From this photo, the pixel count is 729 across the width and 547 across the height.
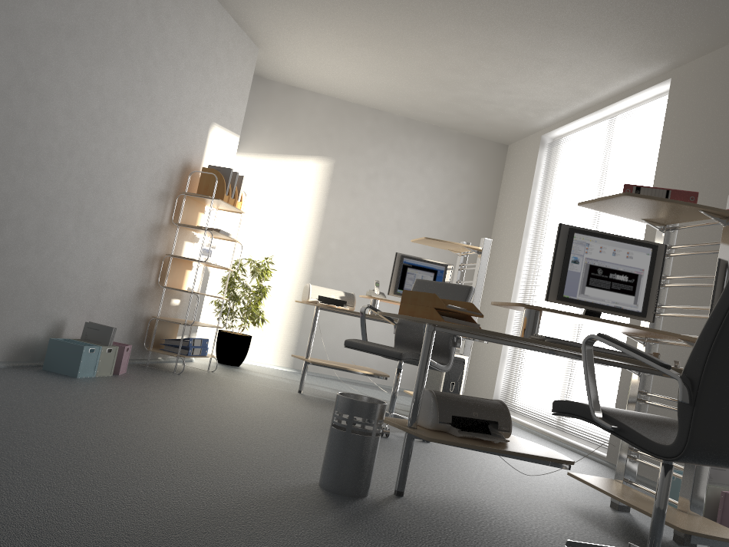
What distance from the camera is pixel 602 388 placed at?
528 cm

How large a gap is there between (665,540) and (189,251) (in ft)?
13.8

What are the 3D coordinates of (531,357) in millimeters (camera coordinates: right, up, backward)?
(1578, -798, -6450)

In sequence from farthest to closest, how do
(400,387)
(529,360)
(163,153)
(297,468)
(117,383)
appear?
(400,387)
(529,360)
(163,153)
(117,383)
(297,468)

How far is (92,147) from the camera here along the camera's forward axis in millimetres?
4352

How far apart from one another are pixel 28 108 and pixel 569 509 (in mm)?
3527

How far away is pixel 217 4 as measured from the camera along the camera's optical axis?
5533mm

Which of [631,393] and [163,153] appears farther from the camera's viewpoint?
[163,153]

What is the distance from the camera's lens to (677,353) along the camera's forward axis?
14.6 ft

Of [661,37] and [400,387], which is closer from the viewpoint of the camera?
[661,37]

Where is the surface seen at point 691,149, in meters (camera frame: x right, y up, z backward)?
(2.28, 0.86, -4.75)

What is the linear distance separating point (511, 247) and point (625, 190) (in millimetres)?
4051

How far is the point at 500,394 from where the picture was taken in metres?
6.92

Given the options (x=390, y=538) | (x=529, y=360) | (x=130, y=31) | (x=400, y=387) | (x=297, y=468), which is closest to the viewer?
(x=390, y=538)

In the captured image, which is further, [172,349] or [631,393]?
[172,349]

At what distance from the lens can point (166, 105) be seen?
200 inches

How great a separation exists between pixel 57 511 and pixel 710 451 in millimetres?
1839

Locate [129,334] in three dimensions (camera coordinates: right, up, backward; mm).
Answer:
(-1784, -466, -5153)

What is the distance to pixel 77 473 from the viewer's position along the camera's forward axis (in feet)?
7.29

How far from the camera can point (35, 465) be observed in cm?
222

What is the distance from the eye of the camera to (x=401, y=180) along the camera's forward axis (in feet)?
24.8

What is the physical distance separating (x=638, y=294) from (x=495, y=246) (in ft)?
14.7

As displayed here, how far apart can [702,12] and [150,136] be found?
380cm
